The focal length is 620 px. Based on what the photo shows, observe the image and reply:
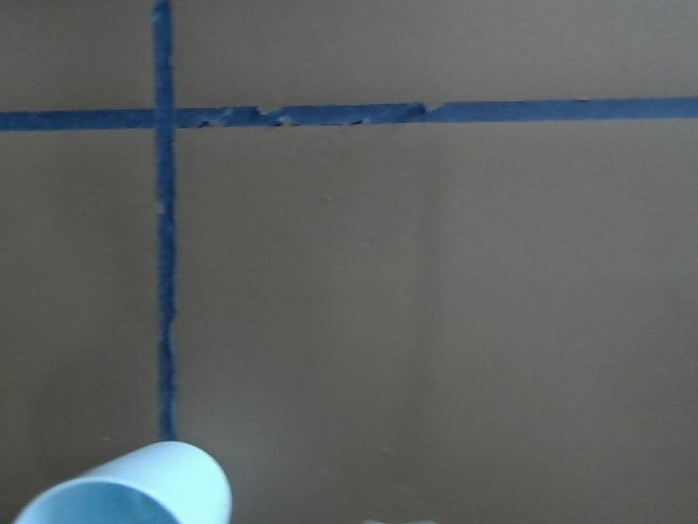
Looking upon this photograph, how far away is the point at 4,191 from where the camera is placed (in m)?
0.31

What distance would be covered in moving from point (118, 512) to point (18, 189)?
6.54 inches

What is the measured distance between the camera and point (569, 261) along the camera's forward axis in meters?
0.30

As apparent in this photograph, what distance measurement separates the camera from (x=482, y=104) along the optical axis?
0.987 ft

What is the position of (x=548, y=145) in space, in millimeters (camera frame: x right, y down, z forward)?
(96, -56, 300)

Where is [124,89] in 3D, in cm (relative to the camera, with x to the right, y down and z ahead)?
(-11.2, -8.6, 30.9)

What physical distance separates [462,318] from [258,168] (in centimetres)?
12.3

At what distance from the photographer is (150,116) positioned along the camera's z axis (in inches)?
12.16

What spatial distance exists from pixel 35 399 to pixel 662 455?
0.31 m

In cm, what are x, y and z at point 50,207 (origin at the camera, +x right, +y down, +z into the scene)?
(-14.9, -2.7, 31.2)

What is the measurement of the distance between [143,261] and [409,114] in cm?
15.0

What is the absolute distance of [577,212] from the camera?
0.30 meters

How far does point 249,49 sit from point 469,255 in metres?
0.15

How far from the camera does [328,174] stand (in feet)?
1.00

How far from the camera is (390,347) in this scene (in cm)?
30.4

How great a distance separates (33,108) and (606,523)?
0.35m

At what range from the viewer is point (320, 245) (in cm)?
30.5

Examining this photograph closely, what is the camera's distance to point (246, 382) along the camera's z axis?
1.010 feet
